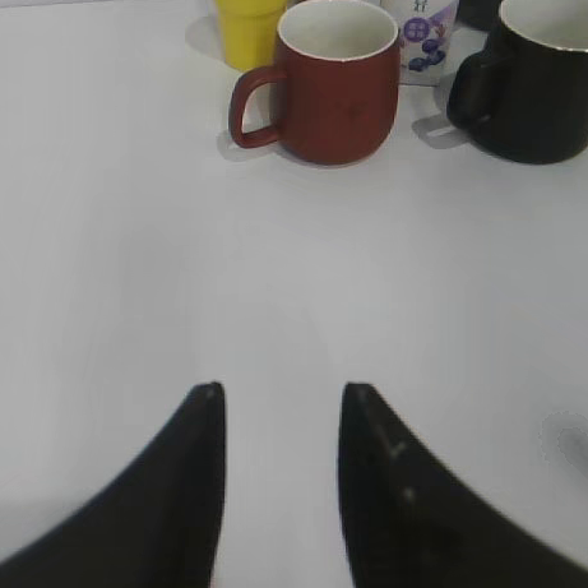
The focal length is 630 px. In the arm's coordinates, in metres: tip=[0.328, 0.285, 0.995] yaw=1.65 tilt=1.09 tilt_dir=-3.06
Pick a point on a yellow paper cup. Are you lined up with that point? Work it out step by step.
Yellow paper cup: pixel (250, 4)
Where the gripper would land, going straight down: below the picture
Gap right in the picture ≈ -0.018 m
Gap up in the picture ≈ 0.397 m
Picture right, in the arm's axes = (cos(yaw), sin(yaw)) = (cos(1.65), sin(1.65)) = (-0.079, 0.997)
Picture up, in the arm's axes = (-sin(yaw), cos(yaw)) = (-0.997, -0.079)
Move = gap right × picture right + gap up × picture up = -0.018 × (-0.079, 0.997) + 0.397 × (-0.997, -0.079) = (-0.394, -0.049) m
Target = tip + move = (0.328, 0.285) + (-0.394, -0.049) = (-0.066, 0.236) m
Length of the move = √((-0.394)² + (-0.049)²) = 0.397 m
Lined up (within 0.02 m)? 0.397 ≥ 0.02, so no
